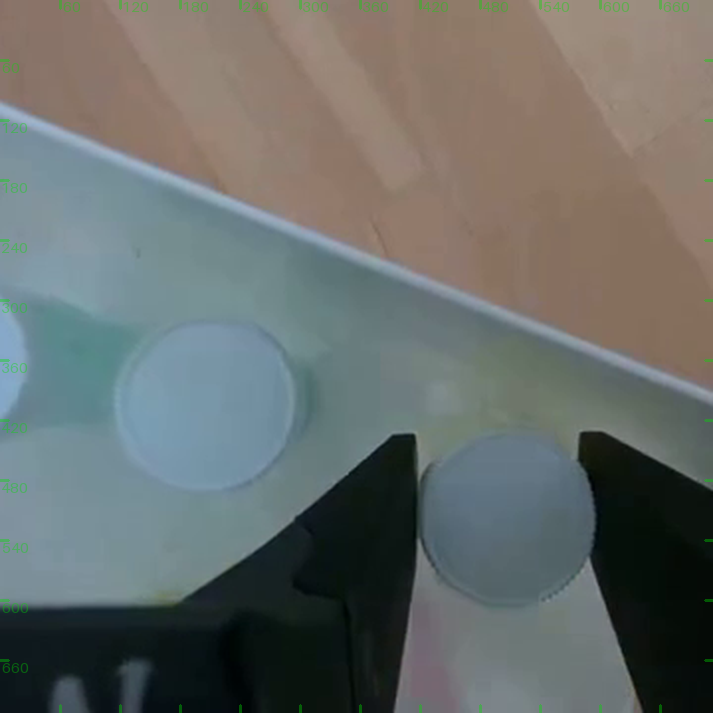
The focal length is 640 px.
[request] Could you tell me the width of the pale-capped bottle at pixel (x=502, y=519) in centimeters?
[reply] 2.5
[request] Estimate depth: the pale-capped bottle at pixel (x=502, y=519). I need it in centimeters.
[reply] 9.3
